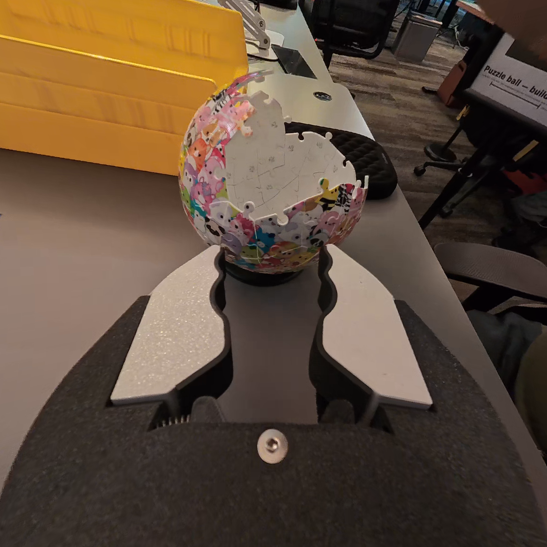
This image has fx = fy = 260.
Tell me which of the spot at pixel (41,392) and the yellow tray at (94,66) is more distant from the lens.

yellow tray at (94,66)

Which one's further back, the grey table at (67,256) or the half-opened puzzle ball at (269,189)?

grey table

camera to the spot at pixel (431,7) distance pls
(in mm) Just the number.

3850

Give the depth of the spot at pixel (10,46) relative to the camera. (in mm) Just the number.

173

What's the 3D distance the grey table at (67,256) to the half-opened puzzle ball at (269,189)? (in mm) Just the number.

174

